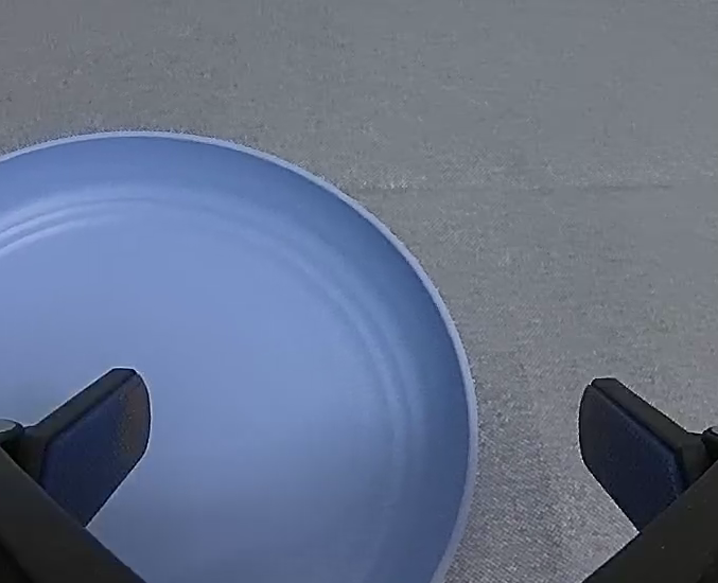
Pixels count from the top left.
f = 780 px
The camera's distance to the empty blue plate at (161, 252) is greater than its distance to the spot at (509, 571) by 4.0 centimeters.
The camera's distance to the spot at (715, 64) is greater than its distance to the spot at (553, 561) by 13.2 centimeters.
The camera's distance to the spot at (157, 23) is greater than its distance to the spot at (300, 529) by 11.6 centimeters.
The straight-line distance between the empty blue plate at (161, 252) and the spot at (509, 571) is 14.9 centimeters.
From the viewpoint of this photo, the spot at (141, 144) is 26.2 centimeters away.
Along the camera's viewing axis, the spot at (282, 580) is 20.7 centimeters out.
